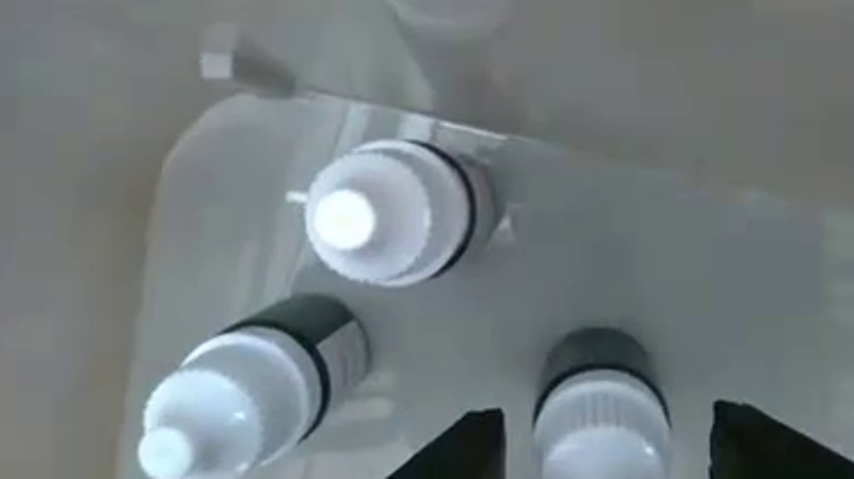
Prompt: how far from the small white-capped bottle near (601,425) are the gripper tips right now
No need to be exact.
Response: 3 cm

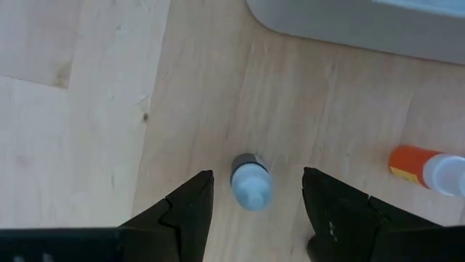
Prompt: how far from the orange-labelled bottle near (418,167) are the gripper tips right now
No need to be exact.
Response: 8 cm

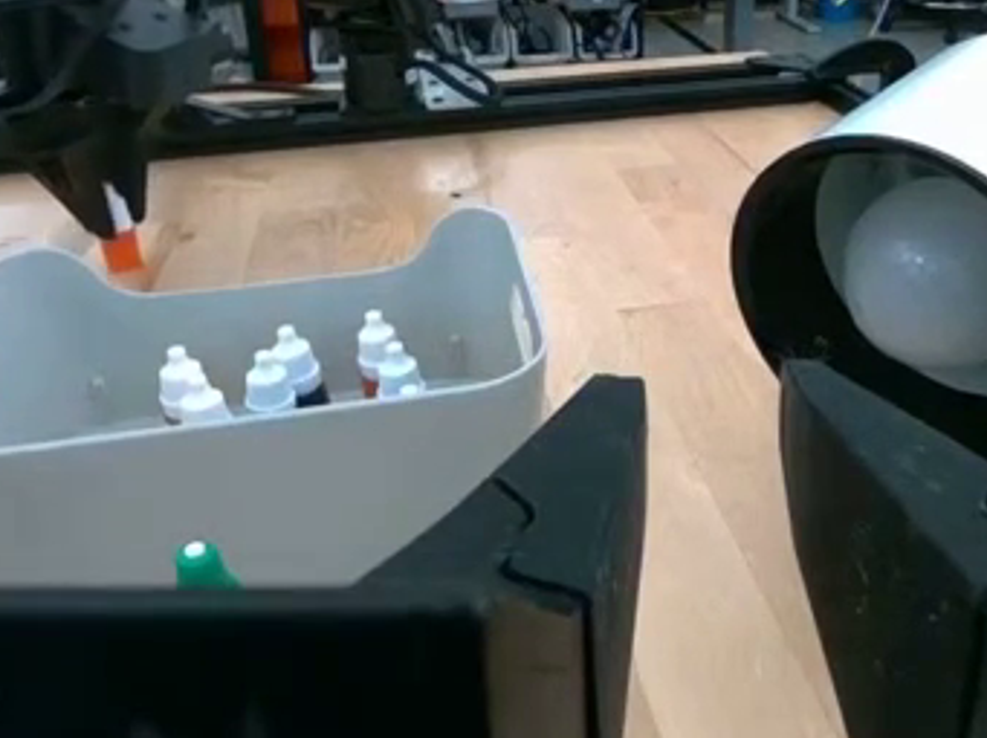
Prompt: how far from the tray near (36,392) are the gripper tips right now
No need to be exact.
Response: 35 cm

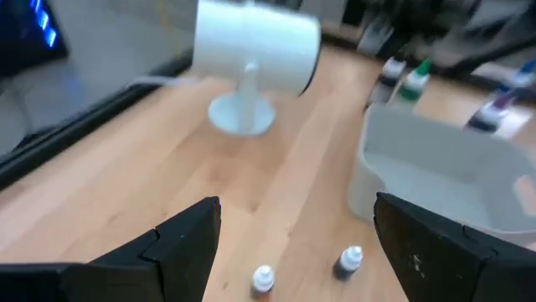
Prompt: how far from the small bottles near (264,278) are the gripper tips right now
No need to be exact.
Response: 15 cm

